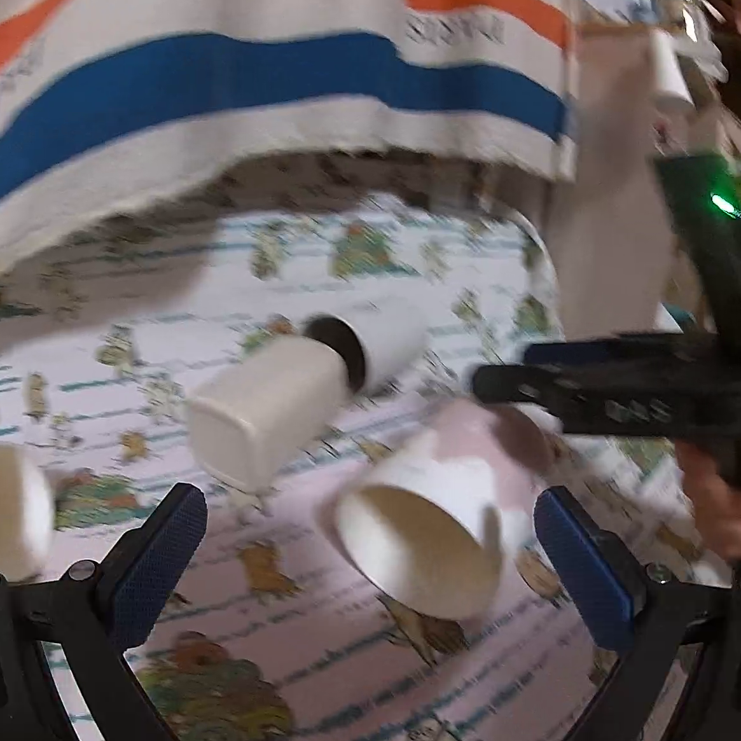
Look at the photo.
From the image, the width of the mug at (265, 406) is estimated at 70 millimeters.
Of the mug at (265, 406) and the small cup at (459, 512), the one nearer the lens is the small cup.
The distance of the small cup at (459, 512) from the mug at (265, 406) is about 130 millimeters.
